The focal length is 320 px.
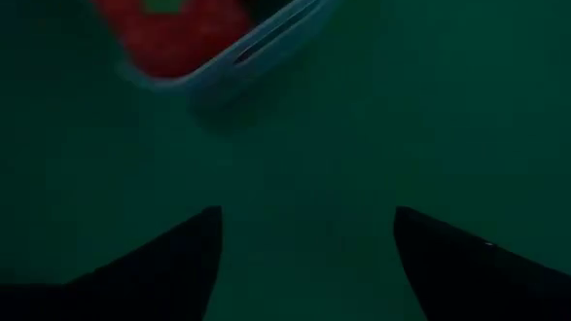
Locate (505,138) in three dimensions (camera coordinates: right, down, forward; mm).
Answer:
(150, -15, 216)

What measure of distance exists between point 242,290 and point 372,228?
0.093 m

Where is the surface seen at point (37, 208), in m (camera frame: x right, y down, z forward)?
(-0.164, 0.032, 0.203)

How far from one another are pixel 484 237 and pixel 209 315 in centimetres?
18.8

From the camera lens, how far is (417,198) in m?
0.210

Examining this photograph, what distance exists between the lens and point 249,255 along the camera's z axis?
20.4 centimetres

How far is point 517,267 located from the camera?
0.064 metres

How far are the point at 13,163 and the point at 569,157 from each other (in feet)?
1.232

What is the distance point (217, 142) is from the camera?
0.690 feet

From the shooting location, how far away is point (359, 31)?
0.221 m

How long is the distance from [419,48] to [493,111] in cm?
6.7

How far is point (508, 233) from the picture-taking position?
0.687 ft

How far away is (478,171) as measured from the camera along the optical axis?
0.699ft

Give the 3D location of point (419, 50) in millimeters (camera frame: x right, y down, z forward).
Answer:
(93, -77, 220)

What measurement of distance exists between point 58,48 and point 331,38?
18.8cm

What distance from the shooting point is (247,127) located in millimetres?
212

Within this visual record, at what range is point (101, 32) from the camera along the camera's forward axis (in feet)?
0.707
